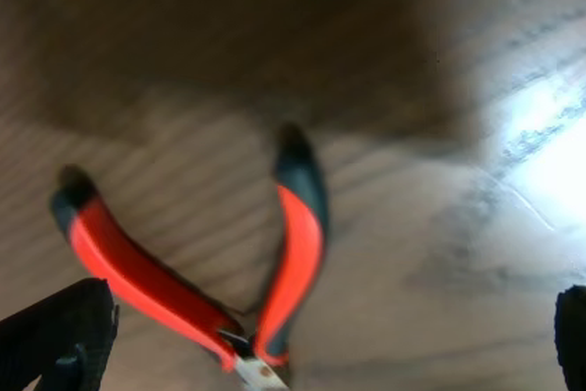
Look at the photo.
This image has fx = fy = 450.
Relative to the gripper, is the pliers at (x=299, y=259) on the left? yes
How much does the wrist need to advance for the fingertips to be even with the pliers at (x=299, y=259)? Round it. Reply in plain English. To be level with the pliers at (x=299, y=259), the gripper must still advance 0.03 metres.
